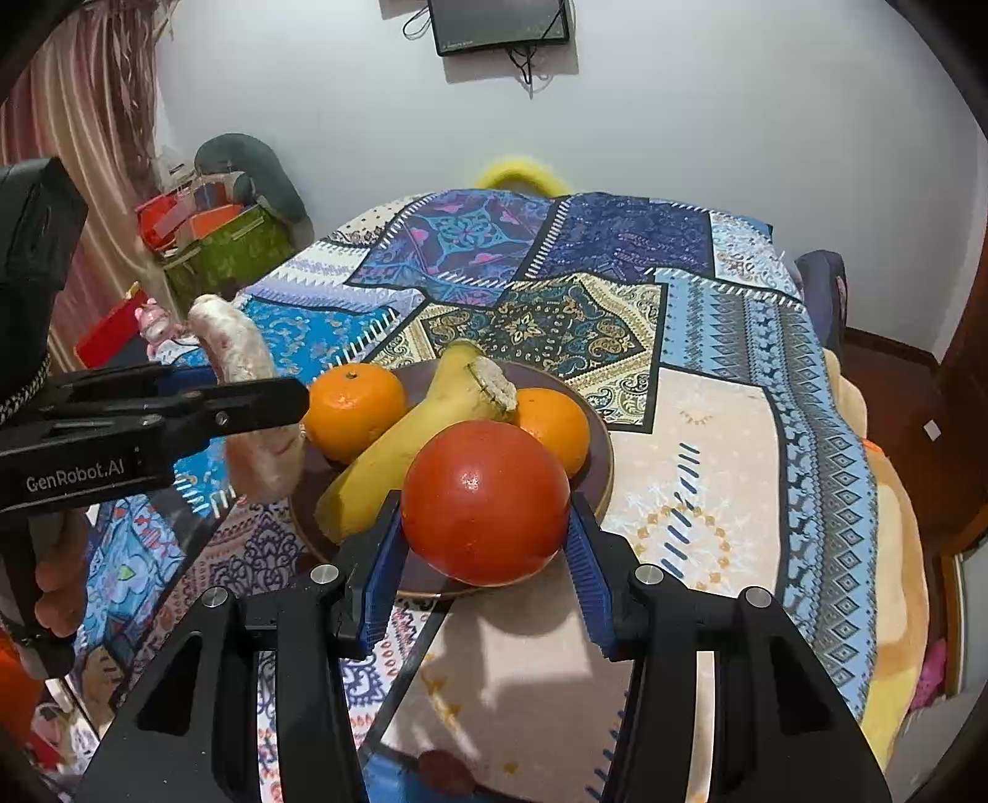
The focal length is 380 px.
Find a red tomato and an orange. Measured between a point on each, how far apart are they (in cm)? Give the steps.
Red tomato: at (485, 495), depth ~ 9.5 cm
Orange: at (550, 416), depth ~ 18.9 cm
Gap across the image ~ 3.8 cm
Depth gap = 18.9 - 9.5 = 9.4 cm
Distance = sqrt(gap across the image**2 + depth gap**2) = sqrt(3.8**2 + 9.4**2) = 10.1 cm
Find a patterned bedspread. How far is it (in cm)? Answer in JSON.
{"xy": [667, 311], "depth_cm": 30.9}
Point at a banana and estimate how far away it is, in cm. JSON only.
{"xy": [468, 388], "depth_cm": 16.4}
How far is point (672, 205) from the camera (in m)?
0.405
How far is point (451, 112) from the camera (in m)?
0.967
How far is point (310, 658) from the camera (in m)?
0.052
